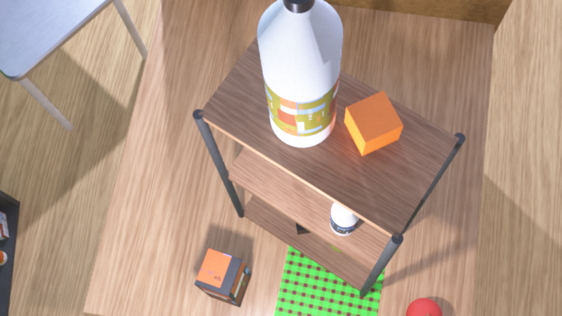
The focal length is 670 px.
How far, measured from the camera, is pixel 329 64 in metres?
0.68

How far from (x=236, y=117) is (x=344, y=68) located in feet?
2.36

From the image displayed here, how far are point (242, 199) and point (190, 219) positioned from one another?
0.406 ft

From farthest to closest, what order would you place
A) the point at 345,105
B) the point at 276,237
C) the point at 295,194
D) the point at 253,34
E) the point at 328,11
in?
the point at 253,34 > the point at 276,237 > the point at 295,194 > the point at 345,105 > the point at 328,11

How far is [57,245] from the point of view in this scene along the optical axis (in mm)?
2268

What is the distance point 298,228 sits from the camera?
139.9cm

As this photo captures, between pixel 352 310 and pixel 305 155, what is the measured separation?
61.9cm

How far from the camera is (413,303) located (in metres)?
1.35

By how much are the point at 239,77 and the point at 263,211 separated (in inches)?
22.94

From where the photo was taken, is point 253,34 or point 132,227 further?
point 253,34

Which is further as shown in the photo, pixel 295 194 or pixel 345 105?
pixel 295 194

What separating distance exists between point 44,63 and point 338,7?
1.34 m

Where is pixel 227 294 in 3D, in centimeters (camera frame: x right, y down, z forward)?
(-9.7, 25.0, 121.4)

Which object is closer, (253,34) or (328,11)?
(328,11)

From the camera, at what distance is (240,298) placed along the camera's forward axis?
1373 millimetres

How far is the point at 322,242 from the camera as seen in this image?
1431mm

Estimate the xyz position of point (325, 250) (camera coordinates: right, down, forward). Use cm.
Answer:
(9.6, 19.8, 142.6)

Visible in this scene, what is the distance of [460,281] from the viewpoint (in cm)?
140.8

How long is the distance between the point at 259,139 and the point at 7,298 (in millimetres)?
1648

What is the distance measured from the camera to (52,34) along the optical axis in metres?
2.00

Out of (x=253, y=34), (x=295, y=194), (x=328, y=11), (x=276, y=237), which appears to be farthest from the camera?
(x=253, y=34)

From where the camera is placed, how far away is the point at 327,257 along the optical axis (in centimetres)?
142.1

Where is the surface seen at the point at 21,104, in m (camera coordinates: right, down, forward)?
(-0.949, -0.196, 2.438)
